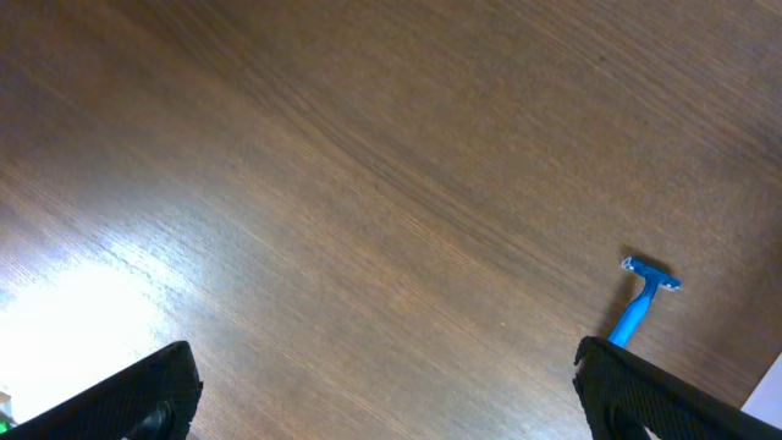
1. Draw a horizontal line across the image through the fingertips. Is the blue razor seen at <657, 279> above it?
yes
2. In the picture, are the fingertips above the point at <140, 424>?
yes
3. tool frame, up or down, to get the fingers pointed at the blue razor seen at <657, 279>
down
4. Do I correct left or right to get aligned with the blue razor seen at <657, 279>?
right
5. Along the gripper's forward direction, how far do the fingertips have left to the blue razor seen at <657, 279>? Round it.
19 cm
